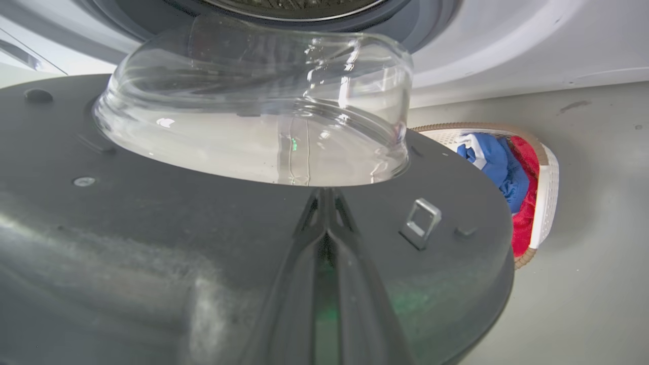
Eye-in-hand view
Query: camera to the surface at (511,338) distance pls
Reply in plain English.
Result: The surface at (511,338) sits 51.1 cm from the camera.
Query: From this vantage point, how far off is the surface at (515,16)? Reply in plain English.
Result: The camera sees the surface at (515,16) at a depth of 20.2 cm.
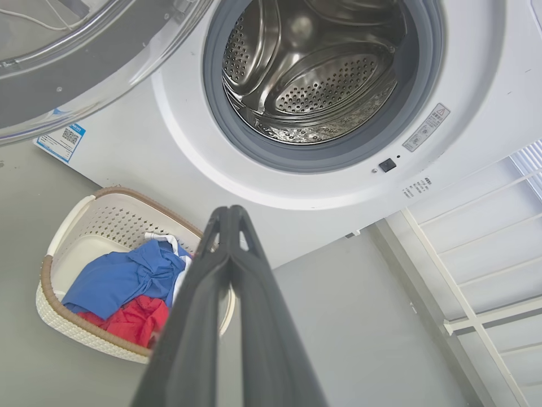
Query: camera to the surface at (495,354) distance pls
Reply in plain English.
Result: The surface at (495,354) sits 173.9 cm from the camera.
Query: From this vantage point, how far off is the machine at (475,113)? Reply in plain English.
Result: The camera sees the machine at (475,113) at a depth of 43.1 cm.
